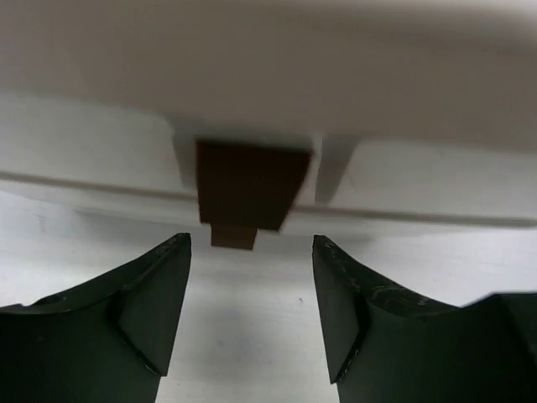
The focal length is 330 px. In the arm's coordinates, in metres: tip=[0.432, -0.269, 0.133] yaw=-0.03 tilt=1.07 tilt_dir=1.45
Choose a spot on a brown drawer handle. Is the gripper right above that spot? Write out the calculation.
Brown drawer handle: at (252, 192)
Going straight down, the gripper lands at: (250, 241)
Offset right in the picture ~ -0.008 m
Offset up in the picture ~ 0.005 m
Picture right, in the arm's axes = (cos(yaw), sin(yaw)) = (cos(-0.03), sin(-0.03)) = (1.000, -0.030)
Picture up, in the arm's axes = (-sin(yaw), cos(yaw)) = (0.030, 1.000)
Move = offset right * picture right + offset up * picture up = -0.008 * (1.000, -0.030) + 0.005 * (0.030, 1.000) = (-0.008, 0.005) m
Goal = tip + move = (0.432, -0.269) + (-0.008, 0.005) = (0.424, -0.264) m
Distance to move = sqrt((-0.008)**2 + 0.005**2) = 0.009 m
Lined up (within 0.02 m)? 0.009 < 0.02, so yes
